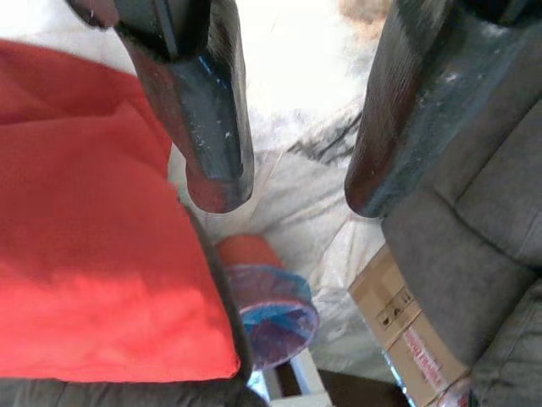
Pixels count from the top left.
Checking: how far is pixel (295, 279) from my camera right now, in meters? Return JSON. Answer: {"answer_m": 0.762}
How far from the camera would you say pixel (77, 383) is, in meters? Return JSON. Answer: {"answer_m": 0.309}
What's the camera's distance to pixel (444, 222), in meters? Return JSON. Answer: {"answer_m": 0.731}
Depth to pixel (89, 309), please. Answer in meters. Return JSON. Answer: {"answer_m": 0.264}
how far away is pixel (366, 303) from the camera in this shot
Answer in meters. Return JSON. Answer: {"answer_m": 1.094}
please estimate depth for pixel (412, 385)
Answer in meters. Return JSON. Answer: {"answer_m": 0.916}
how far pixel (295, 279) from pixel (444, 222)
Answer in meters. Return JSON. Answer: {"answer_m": 0.352}
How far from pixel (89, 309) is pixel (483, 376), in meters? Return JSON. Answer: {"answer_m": 0.634}
